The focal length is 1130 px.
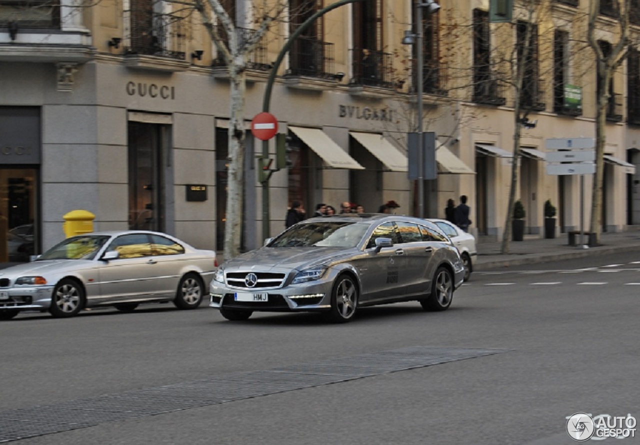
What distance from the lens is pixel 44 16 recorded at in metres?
25.4

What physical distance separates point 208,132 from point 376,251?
1513cm

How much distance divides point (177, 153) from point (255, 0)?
203 inches

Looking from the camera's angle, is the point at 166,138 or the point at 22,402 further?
the point at 166,138

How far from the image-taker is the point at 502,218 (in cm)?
4312

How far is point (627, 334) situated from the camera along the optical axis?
12852 millimetres

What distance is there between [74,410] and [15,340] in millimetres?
5133

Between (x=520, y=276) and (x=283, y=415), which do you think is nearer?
(x=283, y=415)

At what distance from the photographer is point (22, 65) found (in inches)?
1016

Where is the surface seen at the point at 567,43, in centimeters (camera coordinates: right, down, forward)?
(1011, -730, 4628)

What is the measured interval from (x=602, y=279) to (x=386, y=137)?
1389cm

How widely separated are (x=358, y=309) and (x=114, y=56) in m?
11.8

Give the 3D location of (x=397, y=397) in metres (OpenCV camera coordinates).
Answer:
(0.59, 1.32, 8.59)

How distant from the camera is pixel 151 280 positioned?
18531mm

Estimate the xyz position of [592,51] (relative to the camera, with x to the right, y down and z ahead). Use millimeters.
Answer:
(11447, -7166, 47594)

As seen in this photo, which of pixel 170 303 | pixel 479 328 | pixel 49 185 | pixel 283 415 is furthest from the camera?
pixel 49 185

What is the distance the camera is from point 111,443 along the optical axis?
694 cm

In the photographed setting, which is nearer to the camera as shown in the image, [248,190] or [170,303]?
[170,303]

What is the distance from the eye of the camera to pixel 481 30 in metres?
41.1

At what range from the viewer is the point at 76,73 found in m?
26.1

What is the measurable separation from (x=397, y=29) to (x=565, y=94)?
12.4m

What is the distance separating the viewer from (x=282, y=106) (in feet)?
105

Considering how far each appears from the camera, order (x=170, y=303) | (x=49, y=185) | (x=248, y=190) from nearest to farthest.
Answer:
(x=170, y=303) < (x=49, y=185) < (x=248, y=190)
